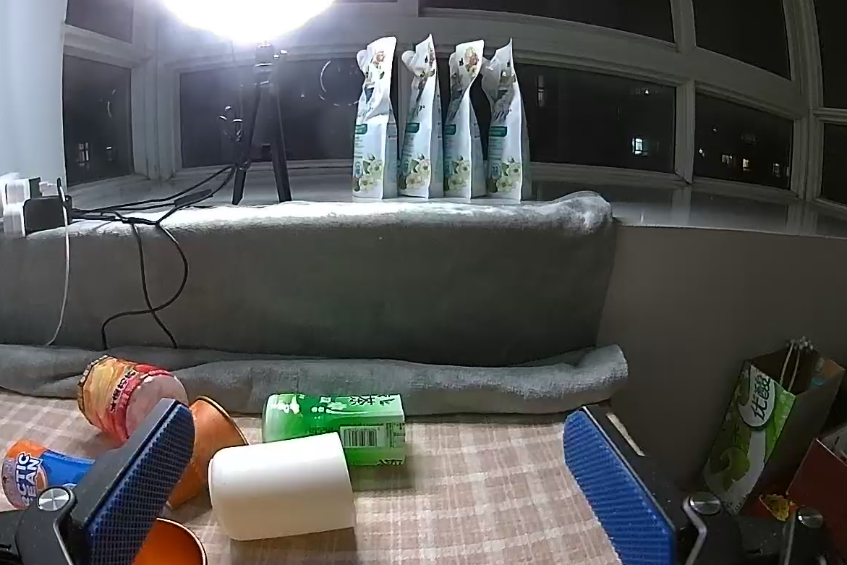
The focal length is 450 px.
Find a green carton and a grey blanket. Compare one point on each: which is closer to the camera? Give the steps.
Green carton: pixel (371, 424), depth ≈ 34.4 cm
Grey blanket: pixel (555, 385), depth ≈ 40.9 cm
Compare the depths: 34.4 < 40.9
Closer: green carton
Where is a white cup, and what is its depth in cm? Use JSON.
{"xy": [291, 486], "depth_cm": 26.5}
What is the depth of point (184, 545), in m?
0.193
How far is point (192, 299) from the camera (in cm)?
45.1
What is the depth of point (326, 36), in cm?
104.4
